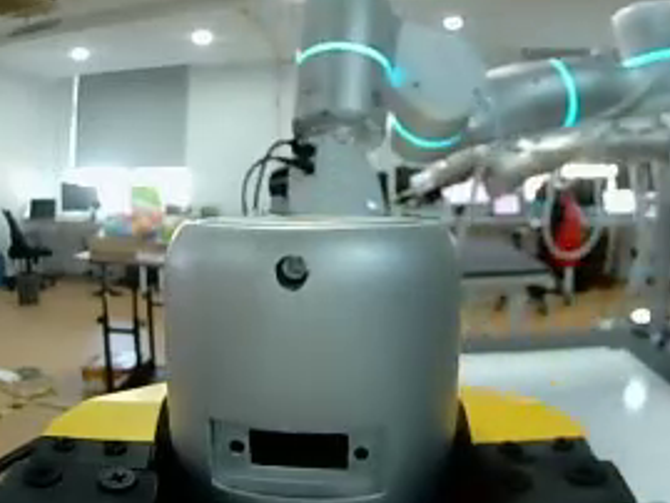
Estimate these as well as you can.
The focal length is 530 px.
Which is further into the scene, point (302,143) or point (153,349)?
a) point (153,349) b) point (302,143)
a
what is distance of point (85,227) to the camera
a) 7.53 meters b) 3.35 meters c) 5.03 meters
c
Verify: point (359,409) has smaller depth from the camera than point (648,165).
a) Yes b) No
a
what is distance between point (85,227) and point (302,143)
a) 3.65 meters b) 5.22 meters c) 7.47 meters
b
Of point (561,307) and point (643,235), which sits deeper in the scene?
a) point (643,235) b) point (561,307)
b
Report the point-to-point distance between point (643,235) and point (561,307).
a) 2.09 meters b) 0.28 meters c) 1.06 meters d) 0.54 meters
a
